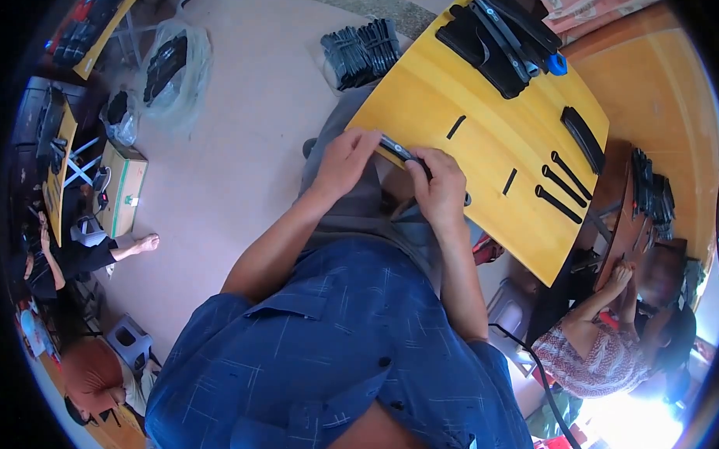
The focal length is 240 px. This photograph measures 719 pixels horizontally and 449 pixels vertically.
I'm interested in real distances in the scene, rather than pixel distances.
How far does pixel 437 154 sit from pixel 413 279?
0.641 feet

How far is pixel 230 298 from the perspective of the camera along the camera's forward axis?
299 mm

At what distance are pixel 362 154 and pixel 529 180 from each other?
1.168 ft

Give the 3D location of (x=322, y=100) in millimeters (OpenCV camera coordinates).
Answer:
(-143, -458, 797)

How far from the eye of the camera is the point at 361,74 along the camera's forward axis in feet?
2.413

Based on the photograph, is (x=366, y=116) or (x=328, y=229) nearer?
(x=366, y=116)

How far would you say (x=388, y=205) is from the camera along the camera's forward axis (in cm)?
90.3

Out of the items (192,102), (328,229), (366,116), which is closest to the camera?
(366,116)

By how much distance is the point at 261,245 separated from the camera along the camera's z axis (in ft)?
1.109

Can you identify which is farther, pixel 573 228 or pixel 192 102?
pixel 192 102

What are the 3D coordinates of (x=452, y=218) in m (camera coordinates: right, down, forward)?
(0.134, -0.008, 0.329)

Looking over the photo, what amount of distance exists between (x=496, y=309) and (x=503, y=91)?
1000 mm

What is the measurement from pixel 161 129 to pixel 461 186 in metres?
1.171

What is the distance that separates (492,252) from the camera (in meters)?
0.926

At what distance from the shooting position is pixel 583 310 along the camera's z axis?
0.444 meters

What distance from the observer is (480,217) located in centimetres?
41.1

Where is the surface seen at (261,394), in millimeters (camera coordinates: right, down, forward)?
(-77, 130, 138)

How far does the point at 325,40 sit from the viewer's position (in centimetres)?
66.5

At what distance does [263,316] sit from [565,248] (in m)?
0.641

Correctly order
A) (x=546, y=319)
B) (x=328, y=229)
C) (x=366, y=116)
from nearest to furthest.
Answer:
(x=366, y=116) < (x=328, y=229) < (x=546, y=319)

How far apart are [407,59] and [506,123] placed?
23.1 centimetres

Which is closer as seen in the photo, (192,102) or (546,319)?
(546,319)

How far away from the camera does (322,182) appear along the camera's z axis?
1.116 feet
